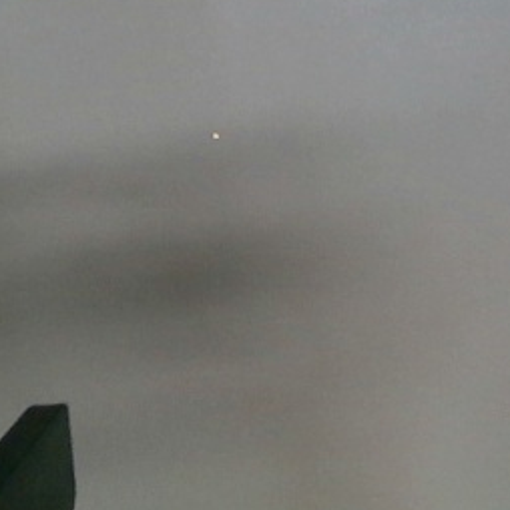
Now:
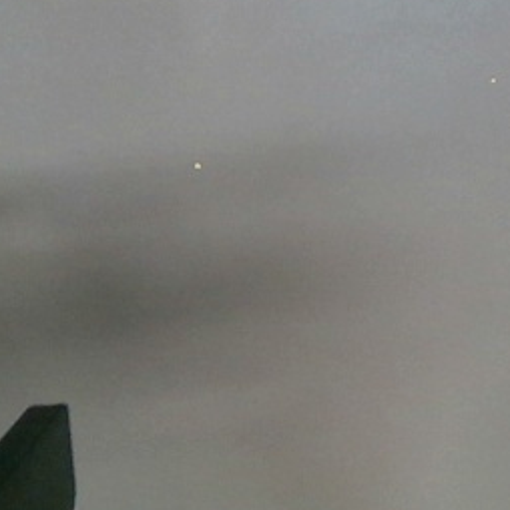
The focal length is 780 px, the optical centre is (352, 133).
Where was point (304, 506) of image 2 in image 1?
[311, 479]
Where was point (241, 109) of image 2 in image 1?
[262, 81]
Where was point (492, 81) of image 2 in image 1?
out of view
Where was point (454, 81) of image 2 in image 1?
[476, 59]
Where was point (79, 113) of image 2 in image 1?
[99, 80]
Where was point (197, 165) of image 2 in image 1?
[216, 136]
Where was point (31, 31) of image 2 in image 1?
out of view
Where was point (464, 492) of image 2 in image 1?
[471, 470]
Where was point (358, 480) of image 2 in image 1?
[366, 455]
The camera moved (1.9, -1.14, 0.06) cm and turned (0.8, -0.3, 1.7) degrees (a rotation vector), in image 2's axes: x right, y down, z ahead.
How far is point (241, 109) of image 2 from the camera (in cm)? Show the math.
In image 1: (262, 81)
Lens distortion: small
Without the rotation = (262, 81) rotated by (-0.8, 0.3, -1.7) degrees = (265, 95)
Shift in x = 265 - 241 = 24 px
Pixels from centre = 265 - 352 = -87 px
Depth = (focal length * move right - pixels from centre * move ahead) / shift = (780 * 1.9 - (-87) * 0.06) / 24 = (1482 - (-5.22)) / 24 = 1487.22 / 24 = 62.0 cm
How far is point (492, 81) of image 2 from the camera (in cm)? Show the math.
In image 1: out of view, so can't triangulate
Depth by eye ~ 62.1 cm
